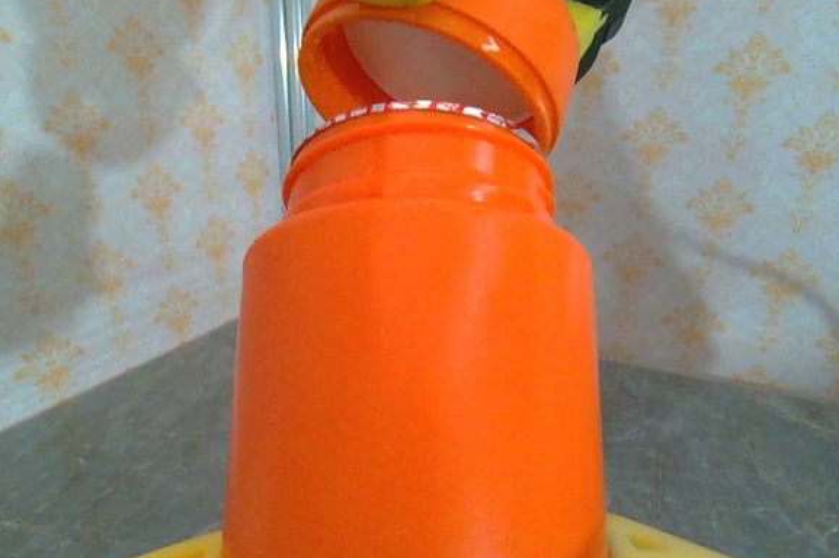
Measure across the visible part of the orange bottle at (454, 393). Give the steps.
Real size ~ 4.5 cm
Endpoints: (236, 393), (598, 393)
Apparent size = 598 - 236 = 362 px
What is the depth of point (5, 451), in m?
0.424
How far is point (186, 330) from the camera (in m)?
0.620
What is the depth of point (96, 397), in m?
0.503
